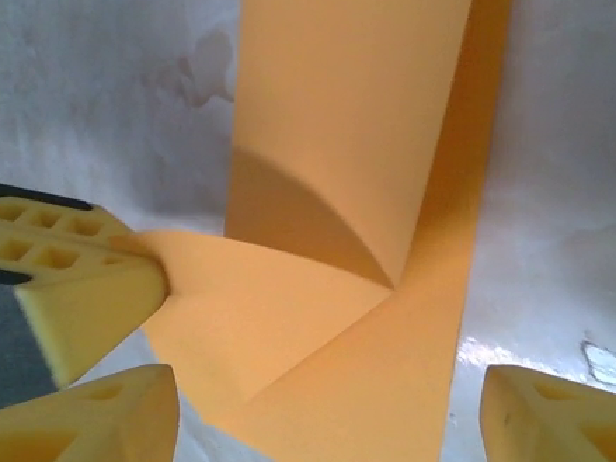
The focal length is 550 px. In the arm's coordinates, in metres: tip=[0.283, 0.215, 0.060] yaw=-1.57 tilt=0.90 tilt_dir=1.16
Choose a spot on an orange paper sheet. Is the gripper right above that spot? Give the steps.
Orange paper sheet: pixel (306, 326)
Spot straight below the gripper: (494, 319)
Offset right in the image ~ -0.057 m
Offset up in the image ~ -0.016 m
Image right, in the arm's axes = (cos(yaw), sin(yaw)) = (cos(-1.57), sin(-1.57)) = (0.001, -1.000)
Image up, in the arm's axes = (-sin(yaw), cos(yaw)) = (1.000, 0.001)
Move = offset right * image right + offset up * image up = -0.057 * (0.001, -1.000) + (-0.016) * (1.000, 0.001) = (-0.016, 0.057) m
New position = tip + move = (0.283, 0.215) + (-0.016, 0.057) = (0.267, 0.272) m
Distance to move = sqrt((-0.016)**2 + 0.057**2) = 0.059 m
Lined up (within 0.02 m)? 0.059 >= 0.02, so no
